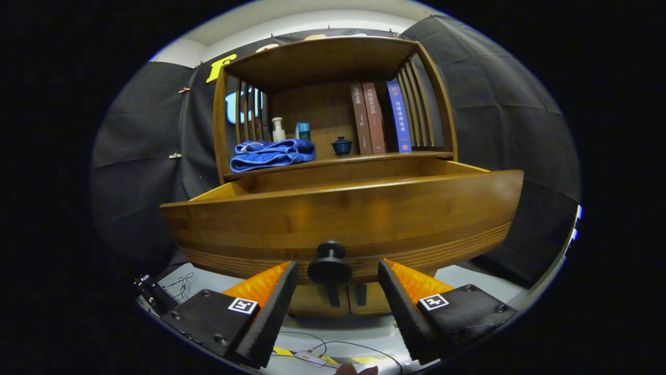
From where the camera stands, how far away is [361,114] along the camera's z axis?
45.2 cm

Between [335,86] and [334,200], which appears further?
[335,86]

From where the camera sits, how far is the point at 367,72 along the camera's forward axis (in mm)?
464

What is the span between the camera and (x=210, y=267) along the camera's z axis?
0.181 m

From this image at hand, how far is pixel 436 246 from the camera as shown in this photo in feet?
0.526

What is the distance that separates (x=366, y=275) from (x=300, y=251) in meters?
0.078

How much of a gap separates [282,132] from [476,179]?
55.1cm

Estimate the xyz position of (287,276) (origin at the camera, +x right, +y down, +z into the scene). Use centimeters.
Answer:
(-3.9, 7.4, 11.5)

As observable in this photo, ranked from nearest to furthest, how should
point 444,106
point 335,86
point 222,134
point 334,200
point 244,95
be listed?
point 334,200 < point 444,106 < point 222,134 < point 244,95 < point 335,86

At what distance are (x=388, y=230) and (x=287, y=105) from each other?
2.227ft

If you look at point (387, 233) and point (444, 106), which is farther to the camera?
point (444, 106)

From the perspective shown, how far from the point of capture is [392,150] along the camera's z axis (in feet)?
1.783

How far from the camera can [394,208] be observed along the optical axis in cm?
14.8

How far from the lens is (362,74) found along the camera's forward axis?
484mm

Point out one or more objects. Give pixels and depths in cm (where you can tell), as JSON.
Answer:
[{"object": "folded blue towel", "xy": [272, 154], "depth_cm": 33.4}, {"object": "countertop", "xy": [417, 154], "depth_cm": 30.7}, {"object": "small white bottle", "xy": [278, 130], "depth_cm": 50.9}, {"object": "slatted wooden hutch", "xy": [322, 57]}, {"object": "dark blue lidded cup", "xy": [342, 146], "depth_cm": 52.5}, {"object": "teal box", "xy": [303, 130], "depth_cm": 50.2}]

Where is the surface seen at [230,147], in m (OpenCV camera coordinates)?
(-0.686, -0.350, 0.907)

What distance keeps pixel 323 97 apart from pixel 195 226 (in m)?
0.655

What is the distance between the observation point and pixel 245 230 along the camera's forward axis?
6.26 inches
